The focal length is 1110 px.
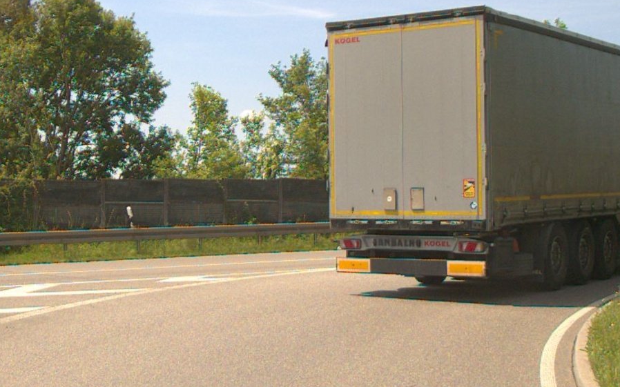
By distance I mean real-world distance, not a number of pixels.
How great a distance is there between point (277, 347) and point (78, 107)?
3627 centimetres

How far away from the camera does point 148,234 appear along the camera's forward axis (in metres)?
29.5

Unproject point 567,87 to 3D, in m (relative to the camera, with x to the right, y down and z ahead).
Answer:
(4.10, -1.63, 18.35)

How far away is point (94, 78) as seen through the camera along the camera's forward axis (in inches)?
1594

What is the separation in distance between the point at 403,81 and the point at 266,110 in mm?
21428

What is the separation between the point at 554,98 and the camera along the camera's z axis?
58.4 ft

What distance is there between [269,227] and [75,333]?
65.5 feet

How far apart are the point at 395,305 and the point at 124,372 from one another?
23.4 ft

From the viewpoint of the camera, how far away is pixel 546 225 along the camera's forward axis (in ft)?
58.1

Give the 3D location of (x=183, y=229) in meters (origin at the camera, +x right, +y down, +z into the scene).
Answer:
(-3.42, 0.93, 30.19)

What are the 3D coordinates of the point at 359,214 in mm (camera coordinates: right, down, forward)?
(709, 289, 16451)

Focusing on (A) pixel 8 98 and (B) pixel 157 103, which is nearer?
(A) pixel 8 98

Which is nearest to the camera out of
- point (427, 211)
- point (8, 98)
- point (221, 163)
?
point (427, 211)

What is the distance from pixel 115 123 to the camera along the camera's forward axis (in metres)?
41.8

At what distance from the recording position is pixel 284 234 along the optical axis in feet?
112

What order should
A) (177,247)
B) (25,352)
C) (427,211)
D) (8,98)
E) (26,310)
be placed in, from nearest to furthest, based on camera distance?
(25,352)
(26,310)
(427,211)
(177,247)
(8,98)

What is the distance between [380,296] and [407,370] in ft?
23.5

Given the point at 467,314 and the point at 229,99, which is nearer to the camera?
the point at 467,314

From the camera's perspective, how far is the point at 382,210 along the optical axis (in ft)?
53.4

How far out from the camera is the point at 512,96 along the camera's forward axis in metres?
16.1

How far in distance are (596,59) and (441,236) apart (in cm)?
409

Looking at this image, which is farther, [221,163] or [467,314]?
[221,163]

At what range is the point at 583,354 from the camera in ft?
34.0
